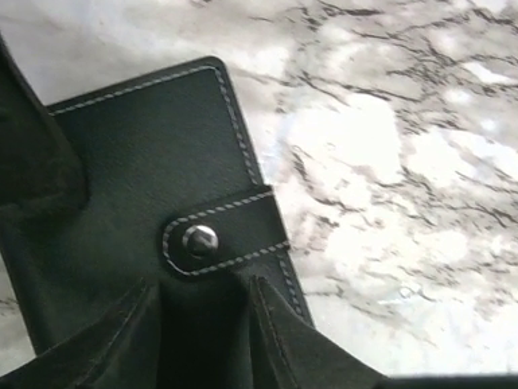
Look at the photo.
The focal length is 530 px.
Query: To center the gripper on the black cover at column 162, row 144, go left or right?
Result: left
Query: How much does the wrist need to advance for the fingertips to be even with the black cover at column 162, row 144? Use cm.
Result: 3.7
